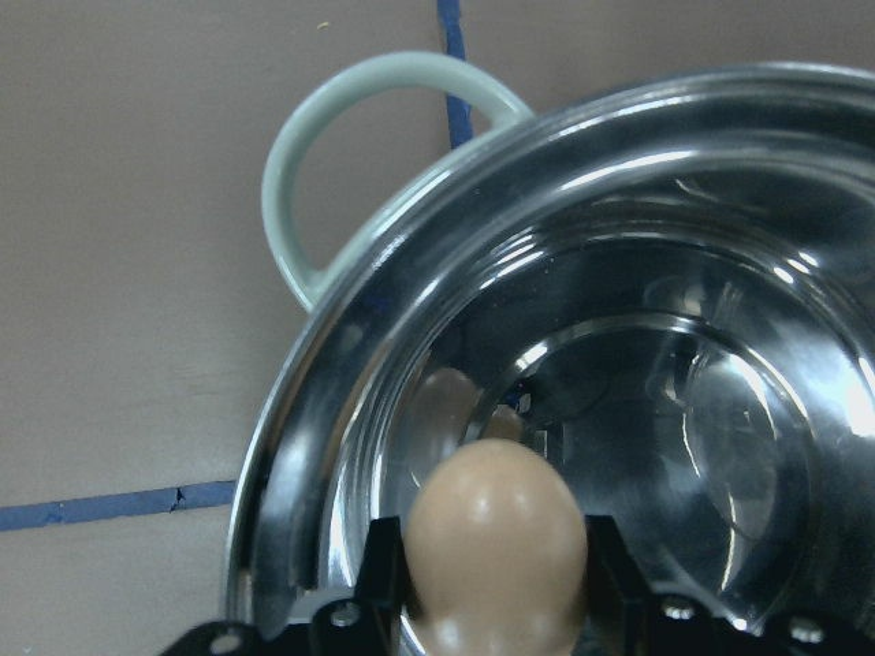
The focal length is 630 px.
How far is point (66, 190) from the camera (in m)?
0.269
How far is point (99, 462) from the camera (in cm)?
27.0
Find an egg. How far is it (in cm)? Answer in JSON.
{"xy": [494, 533], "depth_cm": 13.5}
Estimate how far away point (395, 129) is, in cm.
27.0
